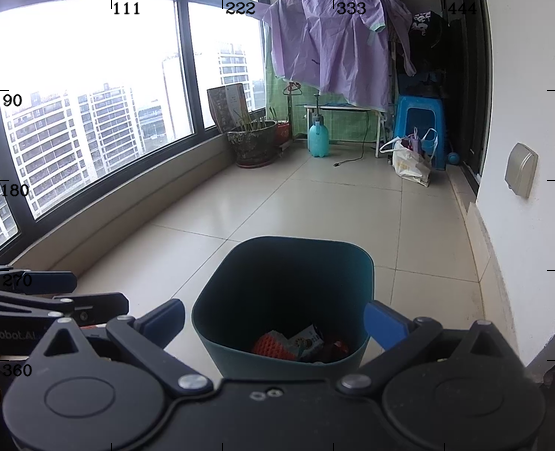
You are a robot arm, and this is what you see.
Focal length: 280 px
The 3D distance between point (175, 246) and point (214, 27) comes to 1483 mm.
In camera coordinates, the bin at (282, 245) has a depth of 463 mm.
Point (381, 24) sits 1105 mm from the camera.
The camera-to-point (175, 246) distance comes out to 1003 mm.
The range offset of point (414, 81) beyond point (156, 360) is 1409 mm.
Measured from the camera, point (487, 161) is 750 mm away.
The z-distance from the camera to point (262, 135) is 1635 mm.
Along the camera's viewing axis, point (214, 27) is 1465 mm out.
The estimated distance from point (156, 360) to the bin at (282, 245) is 404 mm.
